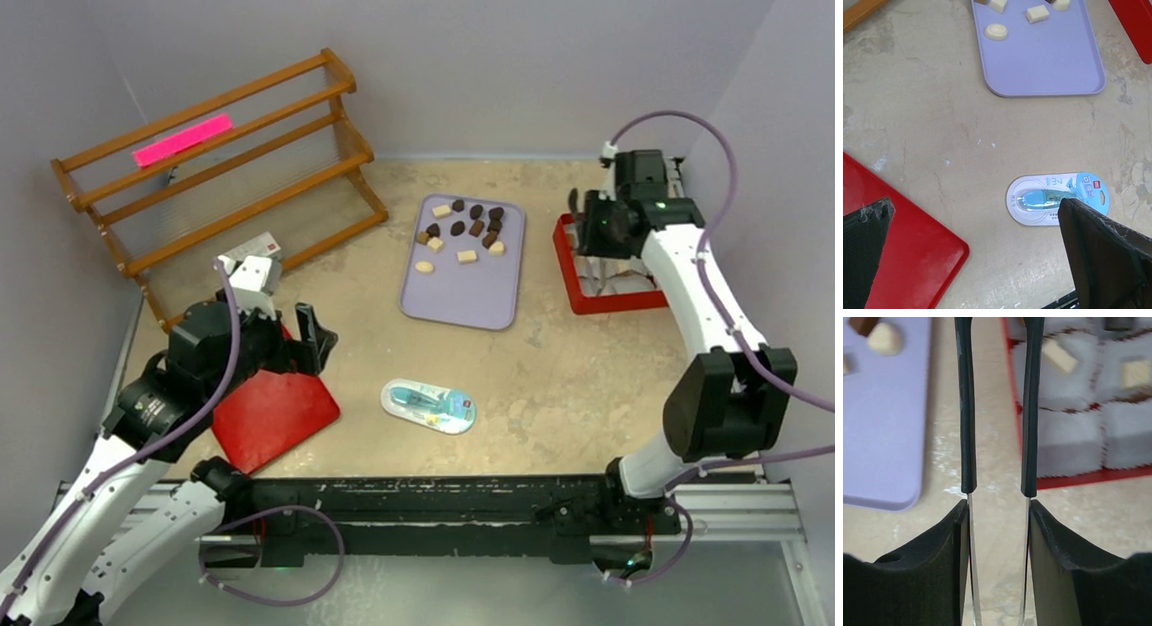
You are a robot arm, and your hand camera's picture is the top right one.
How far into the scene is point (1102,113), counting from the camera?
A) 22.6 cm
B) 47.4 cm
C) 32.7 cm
B)
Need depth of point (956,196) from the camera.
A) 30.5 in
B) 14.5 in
B)
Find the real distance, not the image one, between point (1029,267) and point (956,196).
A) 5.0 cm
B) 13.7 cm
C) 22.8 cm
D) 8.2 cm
B)
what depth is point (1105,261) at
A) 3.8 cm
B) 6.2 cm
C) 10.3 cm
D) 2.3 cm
C)
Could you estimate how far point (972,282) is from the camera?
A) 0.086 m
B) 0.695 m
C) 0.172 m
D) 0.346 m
D)
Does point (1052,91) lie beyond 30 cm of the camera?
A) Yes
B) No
A)
